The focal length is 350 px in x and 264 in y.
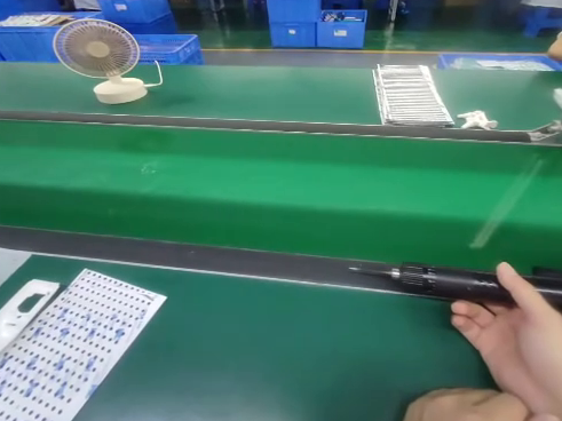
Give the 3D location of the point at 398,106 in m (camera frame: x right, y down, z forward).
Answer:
(0.231, -0.264, 0.642)

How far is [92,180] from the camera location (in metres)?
0.584

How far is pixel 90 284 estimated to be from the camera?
452 mm

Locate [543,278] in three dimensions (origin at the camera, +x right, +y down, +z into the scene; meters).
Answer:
(0.253, 0.084, 0.367)

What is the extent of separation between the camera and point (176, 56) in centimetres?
186.7

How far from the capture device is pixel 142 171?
0.587 metres

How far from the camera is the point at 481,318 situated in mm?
372

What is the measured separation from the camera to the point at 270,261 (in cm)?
45.2

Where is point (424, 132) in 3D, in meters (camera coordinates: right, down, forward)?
(0.254, -0.178, 0.594)

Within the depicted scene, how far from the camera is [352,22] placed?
2.870m

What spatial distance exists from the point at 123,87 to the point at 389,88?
610mm

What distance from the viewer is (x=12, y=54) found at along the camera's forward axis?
7.046 feet

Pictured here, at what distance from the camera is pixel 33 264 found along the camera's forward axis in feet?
1.577
